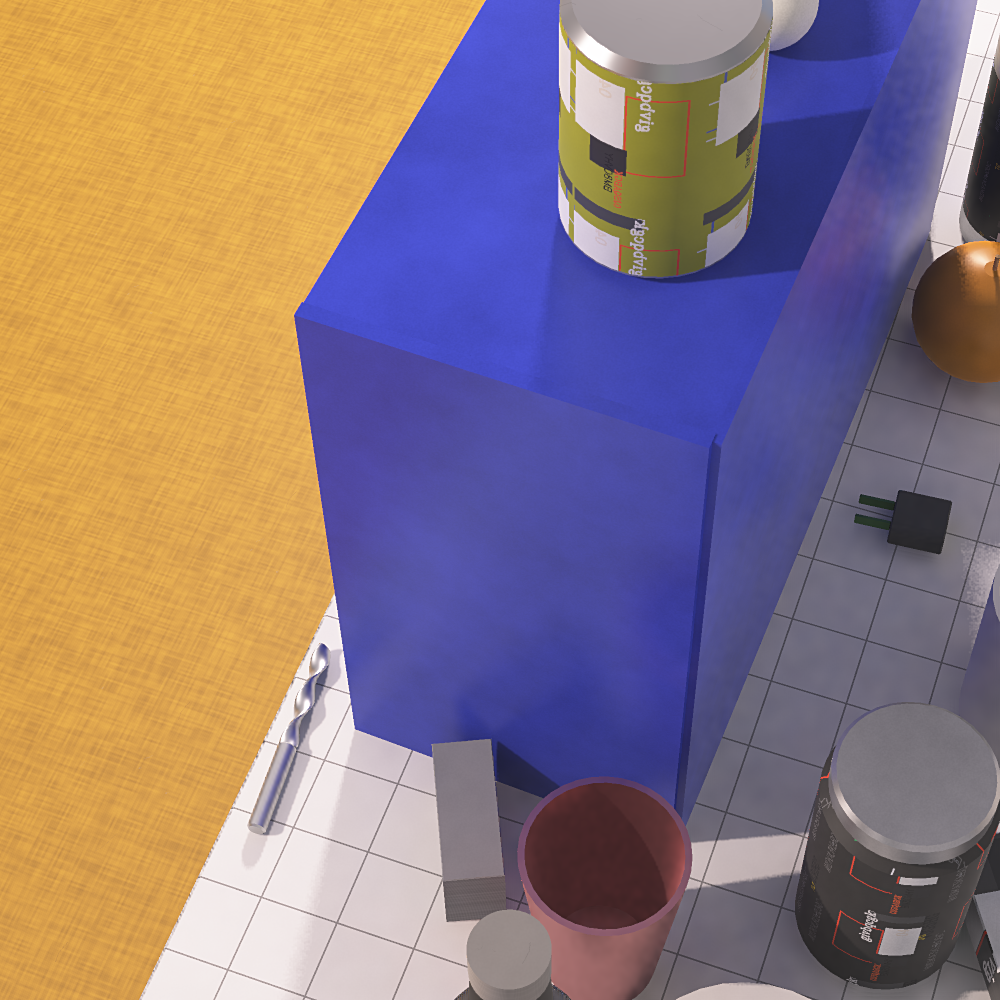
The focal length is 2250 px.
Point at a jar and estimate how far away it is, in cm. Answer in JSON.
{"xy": [897, 844], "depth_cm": 90.8}
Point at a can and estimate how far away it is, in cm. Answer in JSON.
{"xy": [660, 129], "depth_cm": 77.9}
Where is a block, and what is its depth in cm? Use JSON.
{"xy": [469, 829], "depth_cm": 102.2}
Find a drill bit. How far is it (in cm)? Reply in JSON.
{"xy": [287, 745], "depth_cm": 108.8}
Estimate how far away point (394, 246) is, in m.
0.86
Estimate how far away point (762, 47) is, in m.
0.77
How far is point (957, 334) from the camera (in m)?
1.17
